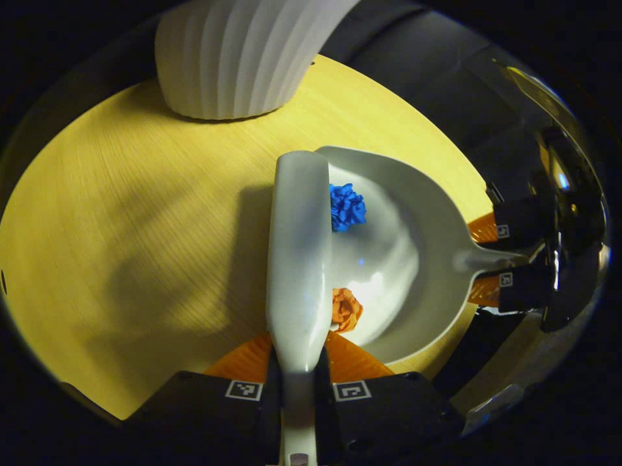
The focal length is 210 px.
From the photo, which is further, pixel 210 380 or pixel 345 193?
pixel 345 193

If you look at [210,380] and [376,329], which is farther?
[376,329]

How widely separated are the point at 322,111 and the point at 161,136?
21.1 cm

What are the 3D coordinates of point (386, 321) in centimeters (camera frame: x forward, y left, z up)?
(17.8, -7.6, -9.8)

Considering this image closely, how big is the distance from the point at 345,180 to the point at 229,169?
0.114 meters

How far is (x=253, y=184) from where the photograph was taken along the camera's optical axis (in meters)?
0.185

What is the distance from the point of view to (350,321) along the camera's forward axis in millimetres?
155

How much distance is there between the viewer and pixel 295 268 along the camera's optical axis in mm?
106

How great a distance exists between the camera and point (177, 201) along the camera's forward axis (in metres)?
0.160

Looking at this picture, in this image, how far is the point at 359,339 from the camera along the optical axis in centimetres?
16.7

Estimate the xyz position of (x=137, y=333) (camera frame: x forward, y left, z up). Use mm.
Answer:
(117, 157, -105)

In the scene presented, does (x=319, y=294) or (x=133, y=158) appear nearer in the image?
(x=319, y=294)

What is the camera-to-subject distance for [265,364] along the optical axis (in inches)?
3.40

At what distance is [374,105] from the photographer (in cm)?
28.3

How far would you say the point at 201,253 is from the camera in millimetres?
157

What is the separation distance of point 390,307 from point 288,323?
0.130 m

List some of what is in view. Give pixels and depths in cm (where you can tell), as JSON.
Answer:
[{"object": "blue wad", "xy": [347, 207], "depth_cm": 16.8}, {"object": "small grey broom", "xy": [299, 246], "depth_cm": 10.9}, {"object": "dustpan", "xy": [400, 258], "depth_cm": 19.7}, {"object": "bin", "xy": [234, 58]}]

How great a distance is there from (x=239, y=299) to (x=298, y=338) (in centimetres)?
8.3
